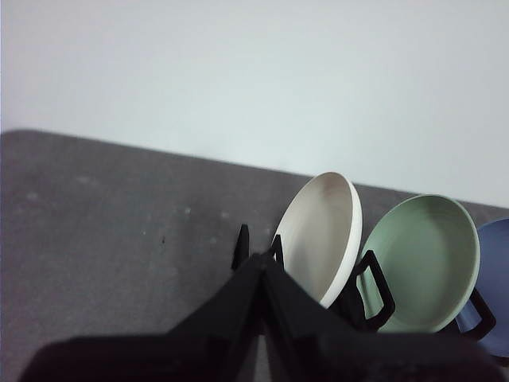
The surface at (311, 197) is 12.2 cm above the work surface.
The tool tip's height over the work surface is 29.8 cm.
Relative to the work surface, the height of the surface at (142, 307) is 0.0 cm.
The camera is 38.8 cm above the work surface.
